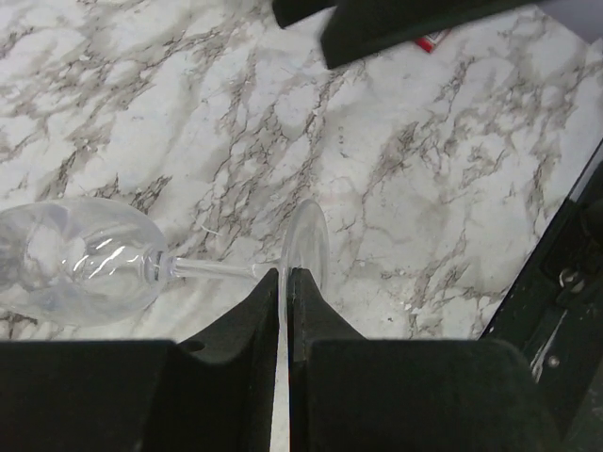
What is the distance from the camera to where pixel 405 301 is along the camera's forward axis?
15.91 inches

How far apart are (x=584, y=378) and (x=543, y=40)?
1.502 feet

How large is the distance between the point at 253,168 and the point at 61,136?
0.700 ft

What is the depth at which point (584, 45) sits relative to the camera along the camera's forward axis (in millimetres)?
538

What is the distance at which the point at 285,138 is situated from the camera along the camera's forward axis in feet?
1.432

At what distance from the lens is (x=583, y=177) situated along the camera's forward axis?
47.6 cm

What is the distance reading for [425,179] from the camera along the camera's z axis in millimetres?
446

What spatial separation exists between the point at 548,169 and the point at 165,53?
1.660 feet

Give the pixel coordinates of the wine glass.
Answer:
(85, 259)

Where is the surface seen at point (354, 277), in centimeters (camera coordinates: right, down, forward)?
(5.4, 5.1, 40.4)

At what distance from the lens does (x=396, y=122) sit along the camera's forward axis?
1.516 feet

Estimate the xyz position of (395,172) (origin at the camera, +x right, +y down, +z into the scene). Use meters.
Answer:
(0.108, -0.070, 0.443)

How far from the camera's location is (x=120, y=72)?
0.432 metres

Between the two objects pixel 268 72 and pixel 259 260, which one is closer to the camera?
pixel 259 260

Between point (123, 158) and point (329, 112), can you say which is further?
point (329, 112)

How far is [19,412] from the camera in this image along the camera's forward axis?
1.18 inches

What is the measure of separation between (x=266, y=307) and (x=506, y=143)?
48.3 cm

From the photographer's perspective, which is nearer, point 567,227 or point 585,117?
point 567,227
